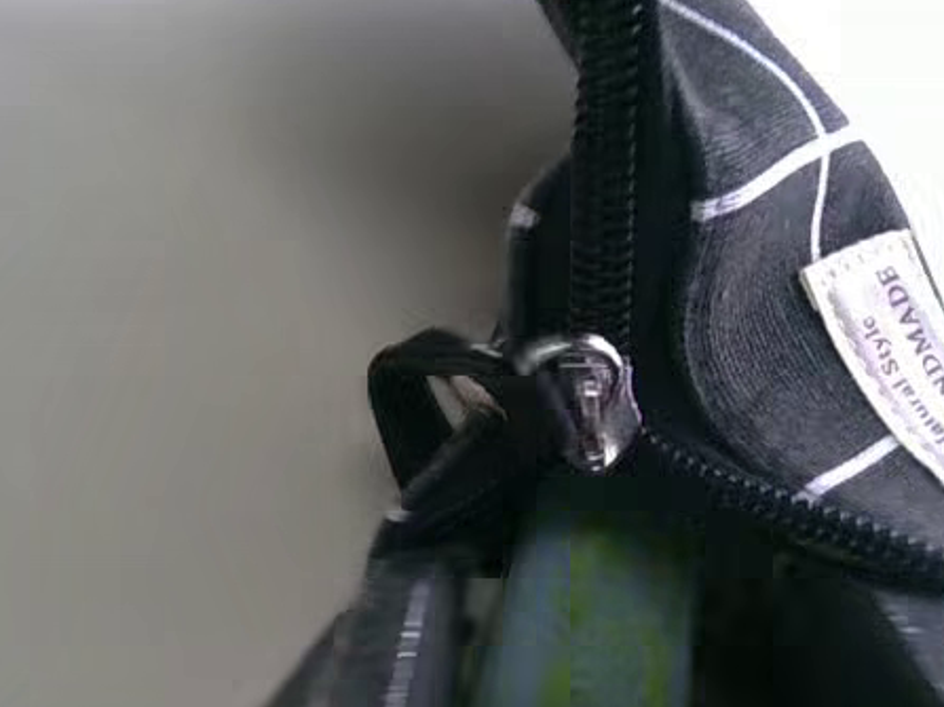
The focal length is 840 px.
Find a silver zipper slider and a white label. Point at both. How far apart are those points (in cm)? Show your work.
Silver zipper slider: pixel (586, 376), depth ≈ 7.8 cm
White label: pixel (873, 292), depth ≈ 9.5 cm
Gap across the image ≈ 3.5 cm
Depth gap = 9.5 − 7.8 = 1.7 cm
Total distance = √(gap across the image² + depth gap²) = √(3.5² + 1.7²) = 3.9 cm
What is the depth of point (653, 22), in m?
0.076
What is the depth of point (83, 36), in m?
0.115
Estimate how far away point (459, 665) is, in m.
0.077
